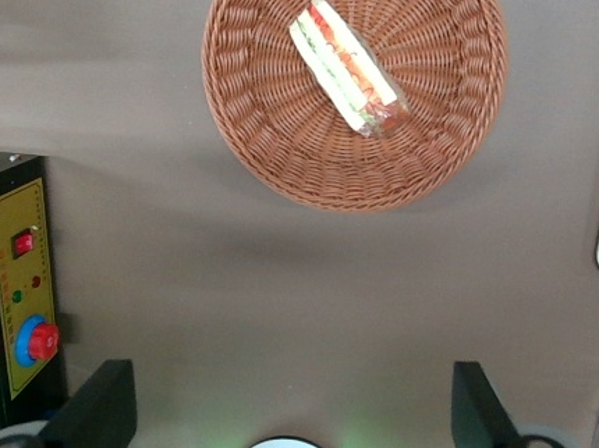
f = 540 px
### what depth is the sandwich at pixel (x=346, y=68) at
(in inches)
About 18.4 inches

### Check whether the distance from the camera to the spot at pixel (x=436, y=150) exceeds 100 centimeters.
No

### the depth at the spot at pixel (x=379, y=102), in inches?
About 17.6 inches

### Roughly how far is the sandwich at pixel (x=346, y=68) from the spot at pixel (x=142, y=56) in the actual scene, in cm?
About 24.4 centimeters

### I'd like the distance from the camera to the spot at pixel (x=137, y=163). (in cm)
About 62.6 centimeters

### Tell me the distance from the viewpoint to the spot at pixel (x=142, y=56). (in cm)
About 58.4 centimeters

